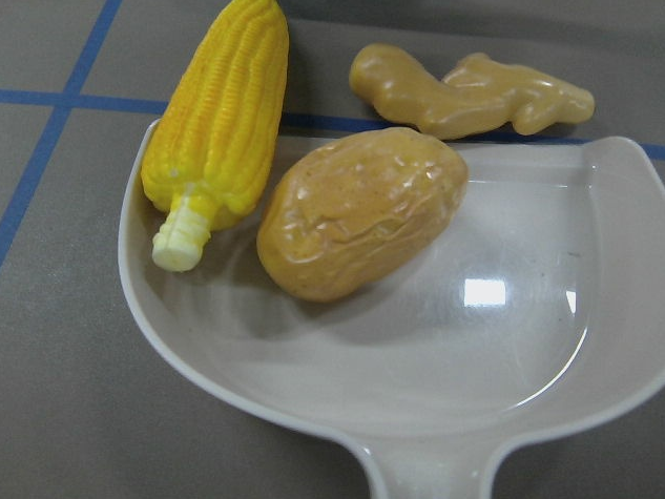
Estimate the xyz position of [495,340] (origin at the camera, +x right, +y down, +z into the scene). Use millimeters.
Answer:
(72, 41, 217)

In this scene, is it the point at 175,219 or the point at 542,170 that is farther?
the point at 542,170

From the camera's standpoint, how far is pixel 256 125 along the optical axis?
213 millimetres

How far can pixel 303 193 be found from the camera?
7.70 inches

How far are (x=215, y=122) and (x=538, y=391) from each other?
17.7 centimetres

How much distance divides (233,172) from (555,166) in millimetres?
170

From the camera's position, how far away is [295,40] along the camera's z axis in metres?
0.308

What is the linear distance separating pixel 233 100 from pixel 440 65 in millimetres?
149

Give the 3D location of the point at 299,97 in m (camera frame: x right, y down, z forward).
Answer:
(-0.019, -0.089, 0.287)

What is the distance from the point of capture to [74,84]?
289 millimetres

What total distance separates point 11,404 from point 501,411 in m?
0.203

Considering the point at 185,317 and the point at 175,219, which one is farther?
the point at 185,317

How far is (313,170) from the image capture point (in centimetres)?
19.9

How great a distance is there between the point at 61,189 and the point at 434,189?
0.190 metres

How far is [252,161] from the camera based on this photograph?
0.205m

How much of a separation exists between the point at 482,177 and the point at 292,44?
0.478ft

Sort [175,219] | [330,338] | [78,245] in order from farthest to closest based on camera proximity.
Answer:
[78,245] → [330,338] → [175,219]

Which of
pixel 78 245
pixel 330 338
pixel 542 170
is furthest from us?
pixel 542 170

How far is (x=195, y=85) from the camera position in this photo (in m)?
0.216

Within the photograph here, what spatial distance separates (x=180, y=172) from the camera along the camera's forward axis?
19.3cm

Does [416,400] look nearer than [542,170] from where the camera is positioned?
Yes

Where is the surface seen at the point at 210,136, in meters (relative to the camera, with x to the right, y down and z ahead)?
(-0.050, -0.047, 0.201)

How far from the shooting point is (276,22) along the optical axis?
0.826 ft
